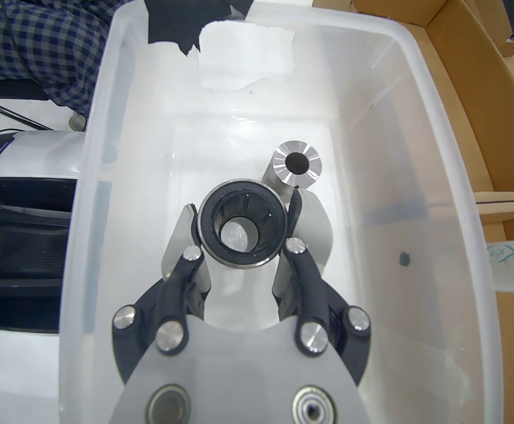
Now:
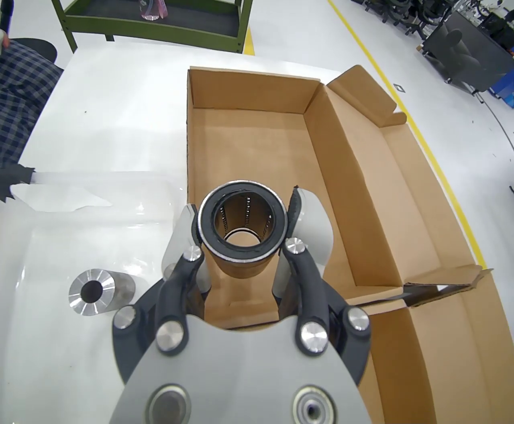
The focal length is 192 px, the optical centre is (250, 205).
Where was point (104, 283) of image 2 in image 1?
[311, 158]
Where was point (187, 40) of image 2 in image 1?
out of view
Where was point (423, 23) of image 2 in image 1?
out of view
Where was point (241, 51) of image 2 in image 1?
out of view
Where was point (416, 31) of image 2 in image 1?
out of view
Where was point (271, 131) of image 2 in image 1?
hidden
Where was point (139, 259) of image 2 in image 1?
hidden
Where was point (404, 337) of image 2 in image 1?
out of view
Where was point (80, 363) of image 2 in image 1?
hidden
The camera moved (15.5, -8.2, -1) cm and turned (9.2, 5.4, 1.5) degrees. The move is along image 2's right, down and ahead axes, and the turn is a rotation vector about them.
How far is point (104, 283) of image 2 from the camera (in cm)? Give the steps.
In image 1: (311, 158)
Lens distortion: small
Without the rotation = (311, 158) rotated by (-9.2, -5.4, -1.5) degrees = (289, 189)
Shift in x = 289 − 104 = 185 px
Pixels from centre = 289 − 250 = 39 px
Depth = (focal length × move right − pixels from centre × move ahead) / shift = (192 × 15.5 − 39 × (-1)) / 185 = (2976 − (-39)) / 185 = 3015 / 185 = 16.3 cm
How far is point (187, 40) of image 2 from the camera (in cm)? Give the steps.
In image 1: out of view, so can't triangulate
Depth ≈ 66.5 cm
